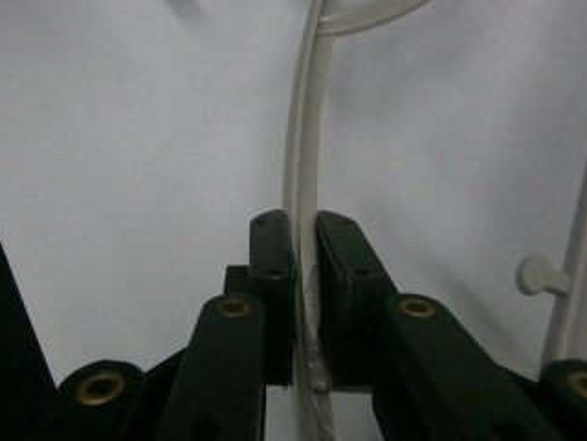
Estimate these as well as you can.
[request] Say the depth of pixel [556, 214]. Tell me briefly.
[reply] Depth: 13.2 centimetres.
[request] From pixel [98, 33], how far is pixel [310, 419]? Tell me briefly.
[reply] Best guess: 18.0 centimetres.
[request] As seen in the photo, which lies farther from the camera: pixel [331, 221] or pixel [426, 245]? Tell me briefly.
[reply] Pixel [426, 245] is the farther one.
